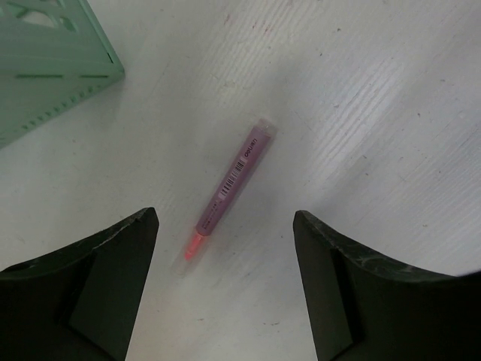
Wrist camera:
The horizontal offset in the image from the tool tip to the pink pen at column 258, row 139 is 0.7 in right.
For the fingertips to be even with the pink pen at column 258, row 139, the arm must advance 1.7 in.
